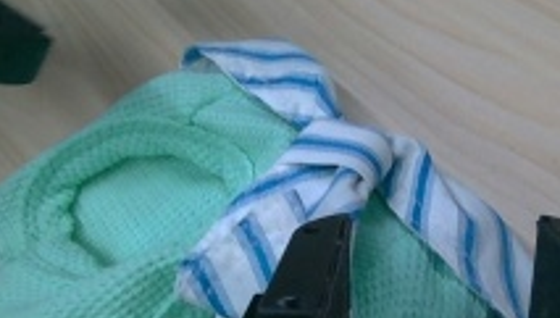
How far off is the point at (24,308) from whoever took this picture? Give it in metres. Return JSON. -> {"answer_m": 0.164}
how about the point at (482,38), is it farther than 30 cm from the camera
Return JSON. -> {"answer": false}
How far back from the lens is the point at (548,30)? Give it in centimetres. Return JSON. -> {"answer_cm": 20.5}
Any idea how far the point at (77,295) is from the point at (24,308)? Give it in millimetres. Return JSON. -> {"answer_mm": 18}
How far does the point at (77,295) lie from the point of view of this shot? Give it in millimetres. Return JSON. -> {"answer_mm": 157}
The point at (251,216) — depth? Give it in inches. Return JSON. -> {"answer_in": 5.3}
